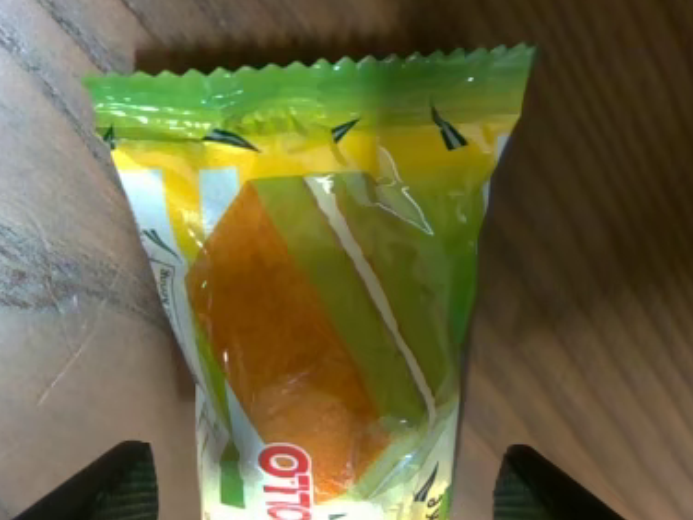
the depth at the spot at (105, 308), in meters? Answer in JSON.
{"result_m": 0.096}
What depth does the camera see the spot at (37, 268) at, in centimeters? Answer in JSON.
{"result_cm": 9.0}
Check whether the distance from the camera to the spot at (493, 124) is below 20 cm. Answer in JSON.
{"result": true}
